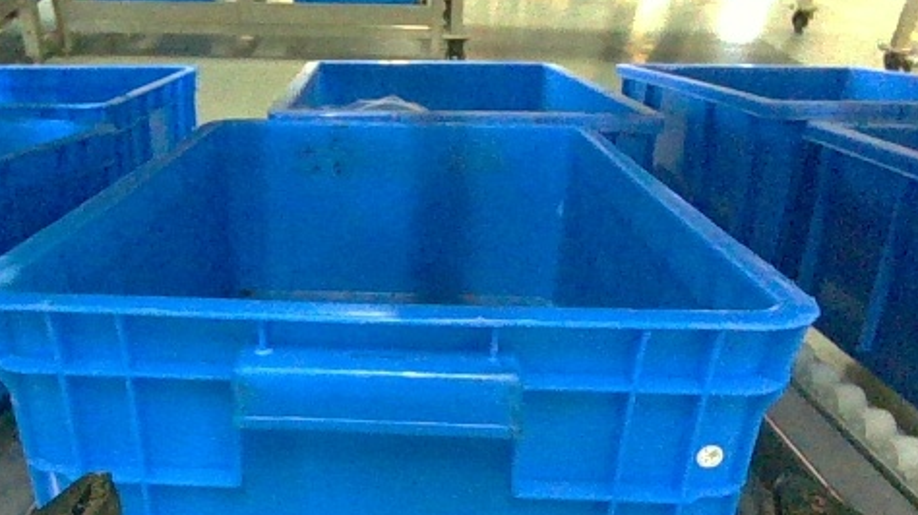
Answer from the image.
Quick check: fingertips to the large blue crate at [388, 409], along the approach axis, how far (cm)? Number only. 14.6
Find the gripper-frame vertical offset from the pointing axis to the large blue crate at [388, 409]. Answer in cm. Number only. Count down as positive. 9.1
